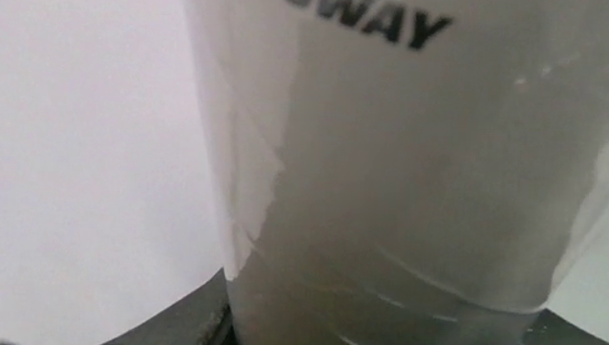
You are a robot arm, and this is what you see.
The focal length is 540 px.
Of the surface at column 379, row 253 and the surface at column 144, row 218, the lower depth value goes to the surface at column 379, row 253.
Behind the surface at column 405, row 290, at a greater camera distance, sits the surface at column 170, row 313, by 3cm.
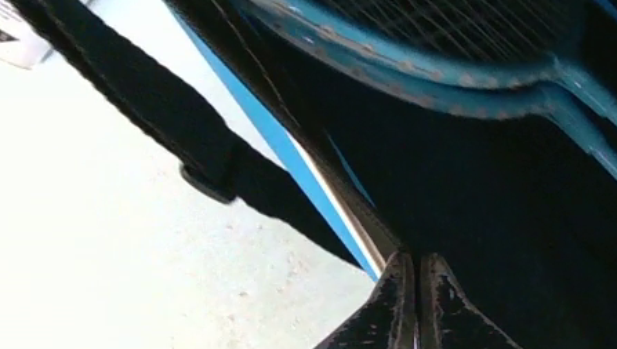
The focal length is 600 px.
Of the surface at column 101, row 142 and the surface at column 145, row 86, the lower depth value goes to the surface at column 145, row 86.
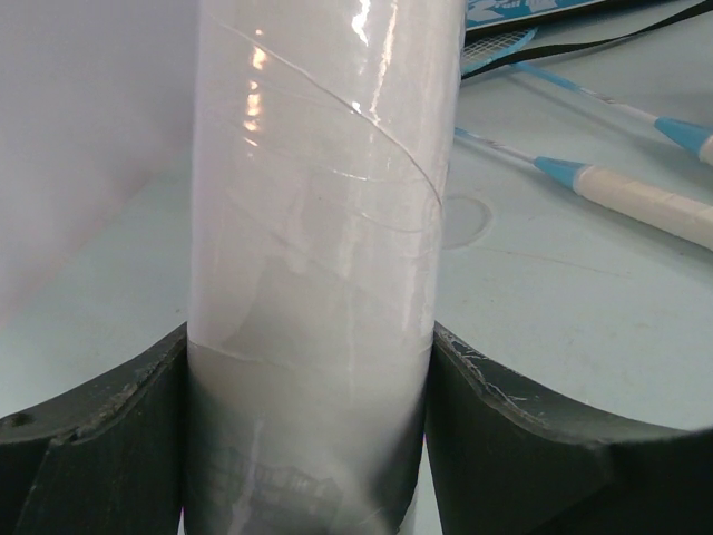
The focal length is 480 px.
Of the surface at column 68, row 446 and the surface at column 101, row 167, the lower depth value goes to the surface at column 68, row 446.
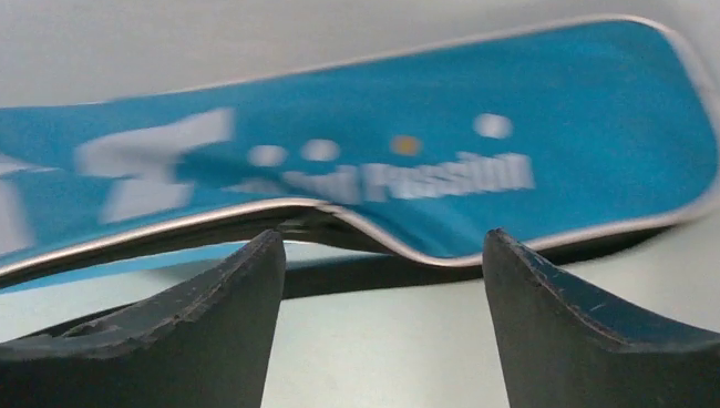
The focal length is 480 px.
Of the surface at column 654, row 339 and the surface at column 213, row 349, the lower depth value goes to the surface at column 654, row 339.
